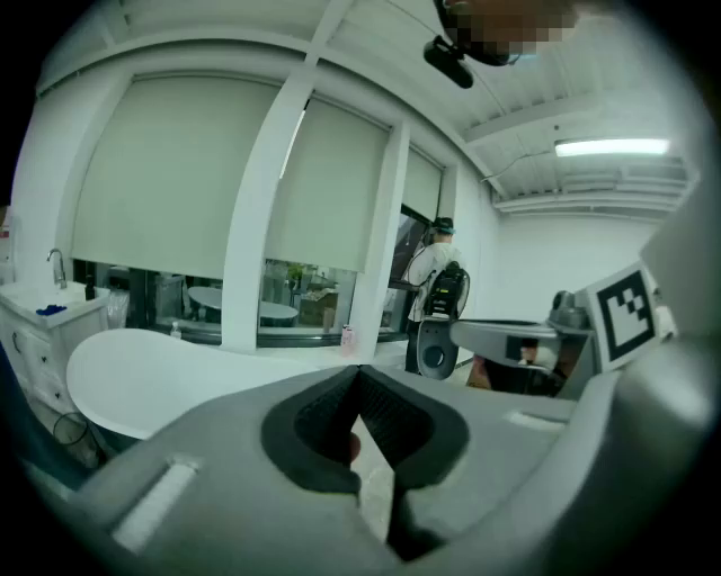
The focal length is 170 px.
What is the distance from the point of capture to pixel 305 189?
108.4 cm

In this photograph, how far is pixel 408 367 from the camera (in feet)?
4.447

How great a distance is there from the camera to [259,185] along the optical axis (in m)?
0.810

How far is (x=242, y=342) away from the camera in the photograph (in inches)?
35.70

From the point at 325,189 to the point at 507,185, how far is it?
2762mm

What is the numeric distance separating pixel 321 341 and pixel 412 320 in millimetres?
822

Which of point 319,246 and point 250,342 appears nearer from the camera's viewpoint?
point 250,342

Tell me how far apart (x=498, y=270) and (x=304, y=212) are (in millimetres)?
3007

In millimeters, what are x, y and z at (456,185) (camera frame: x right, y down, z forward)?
(1082, -1138, 1606)

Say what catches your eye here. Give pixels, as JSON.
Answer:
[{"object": "tub", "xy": [159, 377]}]

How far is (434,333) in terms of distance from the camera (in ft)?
3.772

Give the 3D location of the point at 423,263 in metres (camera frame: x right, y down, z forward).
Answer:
(0.476, -0.167, 1.253)

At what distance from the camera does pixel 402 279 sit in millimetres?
1882

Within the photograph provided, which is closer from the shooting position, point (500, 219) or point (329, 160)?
point (329, 160)

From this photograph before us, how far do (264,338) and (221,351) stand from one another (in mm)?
461

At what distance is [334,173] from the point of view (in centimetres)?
115.5

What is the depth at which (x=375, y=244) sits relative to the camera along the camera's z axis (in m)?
1.344
